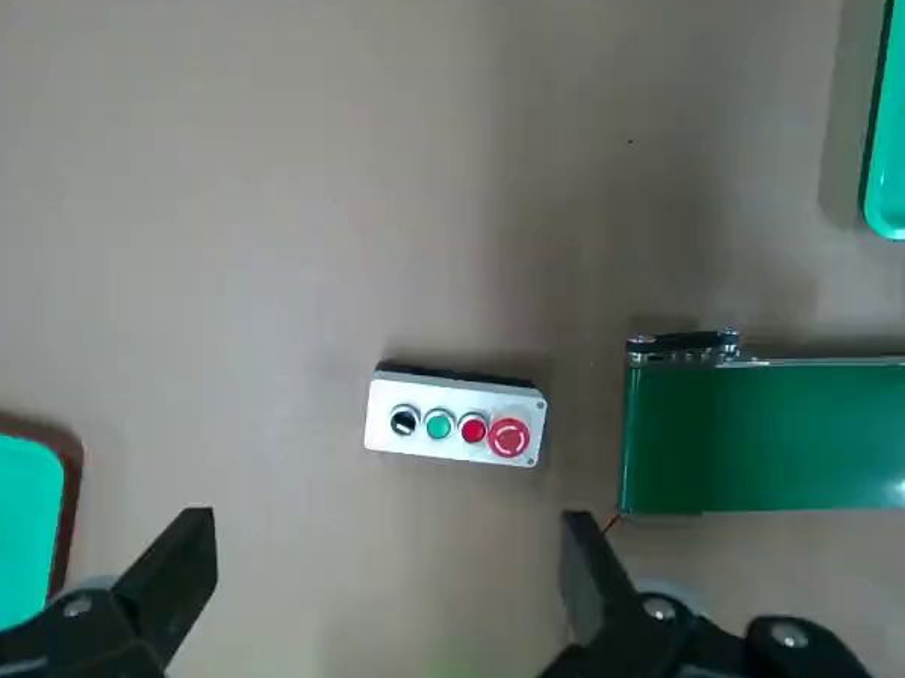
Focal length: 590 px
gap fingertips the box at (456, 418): 40.7 cm
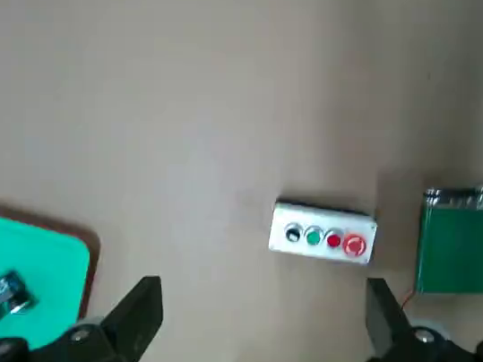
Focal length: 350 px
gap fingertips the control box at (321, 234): 41.6 cm
